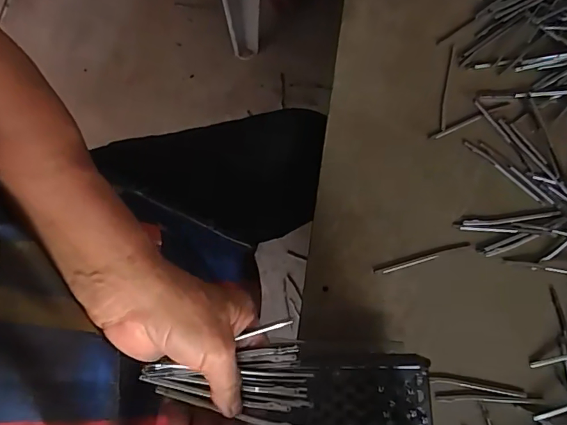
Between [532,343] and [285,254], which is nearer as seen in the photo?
[532,343]

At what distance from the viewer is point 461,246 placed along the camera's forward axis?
474 millimetres

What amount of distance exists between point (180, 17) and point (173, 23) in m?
0.023

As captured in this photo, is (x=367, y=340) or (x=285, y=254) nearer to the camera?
(x=367, y=340)

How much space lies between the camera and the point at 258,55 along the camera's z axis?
1.088 meters

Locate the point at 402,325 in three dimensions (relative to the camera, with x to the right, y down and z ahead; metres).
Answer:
(0.118, 0.112, 0.452)

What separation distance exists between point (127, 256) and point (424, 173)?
1.108 ft

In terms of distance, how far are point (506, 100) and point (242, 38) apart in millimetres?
682

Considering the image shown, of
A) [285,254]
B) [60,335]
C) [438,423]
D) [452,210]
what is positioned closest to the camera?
[60,335]

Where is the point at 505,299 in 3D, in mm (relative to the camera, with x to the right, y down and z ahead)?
(225, 88, 461)

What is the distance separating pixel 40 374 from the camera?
0.773ft

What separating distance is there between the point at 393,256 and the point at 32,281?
328 mm

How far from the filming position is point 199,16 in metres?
1.100

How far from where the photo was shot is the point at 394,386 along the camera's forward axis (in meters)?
0.351

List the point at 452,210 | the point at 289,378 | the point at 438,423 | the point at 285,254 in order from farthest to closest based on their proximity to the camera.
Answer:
the point at 285,254 → the point at 452,210 → the point at 438,423 → the point at 289,378

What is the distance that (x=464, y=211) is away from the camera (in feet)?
1.586

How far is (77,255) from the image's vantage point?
27.0 cm

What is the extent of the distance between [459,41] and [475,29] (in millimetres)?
30

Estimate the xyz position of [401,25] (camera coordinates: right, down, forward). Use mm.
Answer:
(136, -215, 526)

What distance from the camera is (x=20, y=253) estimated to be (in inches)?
10.35

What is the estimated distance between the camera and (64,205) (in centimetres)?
26.9

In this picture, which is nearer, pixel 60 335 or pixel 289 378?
pixel 60 335

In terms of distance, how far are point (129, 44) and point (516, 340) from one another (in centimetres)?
100.9
